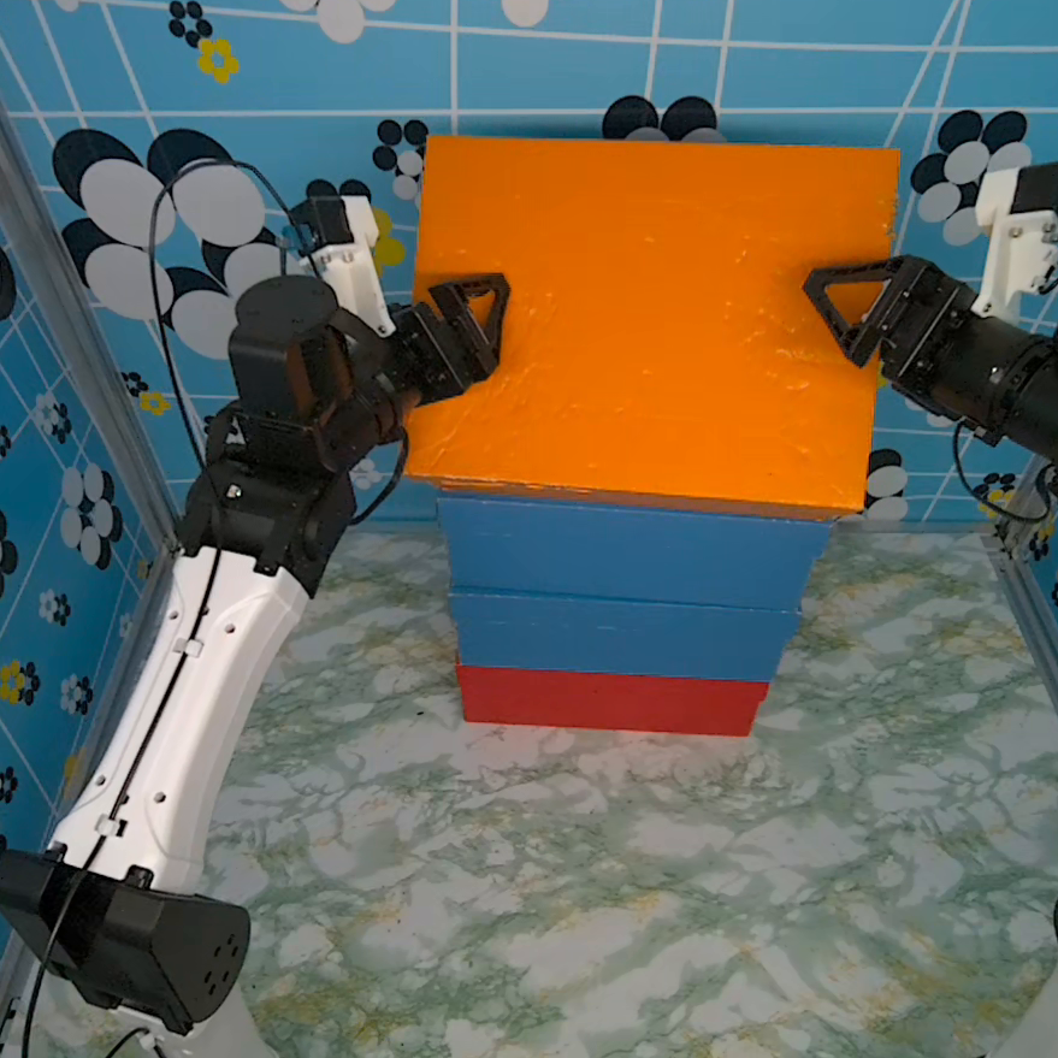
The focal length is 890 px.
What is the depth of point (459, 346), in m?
0.59
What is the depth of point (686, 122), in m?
0.86
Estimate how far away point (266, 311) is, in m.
0.49
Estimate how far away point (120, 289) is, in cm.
98.5
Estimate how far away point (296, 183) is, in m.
0.92
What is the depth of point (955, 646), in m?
1.10
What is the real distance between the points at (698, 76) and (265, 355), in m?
0.60
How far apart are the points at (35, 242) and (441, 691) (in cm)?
64.4
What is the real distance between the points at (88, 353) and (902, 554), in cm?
105.0
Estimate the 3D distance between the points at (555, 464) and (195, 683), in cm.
29.8
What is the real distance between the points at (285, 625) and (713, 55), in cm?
68.1
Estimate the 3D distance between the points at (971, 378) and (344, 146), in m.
0.66
